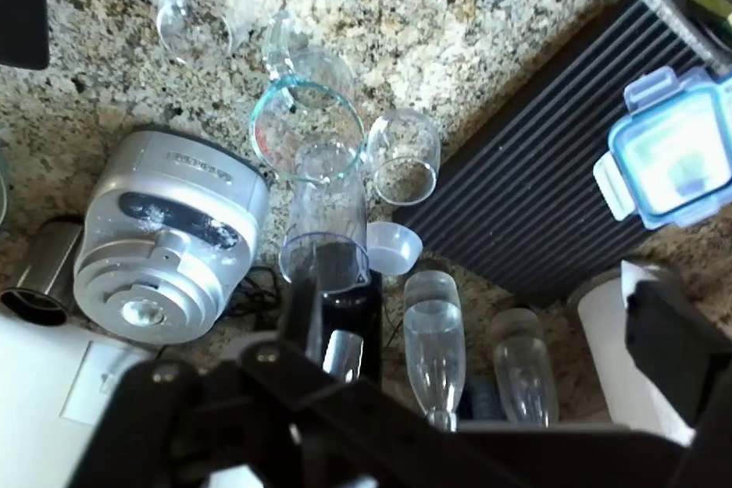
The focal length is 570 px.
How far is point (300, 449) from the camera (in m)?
0.098
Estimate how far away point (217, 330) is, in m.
0.955
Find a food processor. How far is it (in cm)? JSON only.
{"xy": [172, 238], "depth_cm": 65.8}
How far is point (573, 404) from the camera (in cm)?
107.0
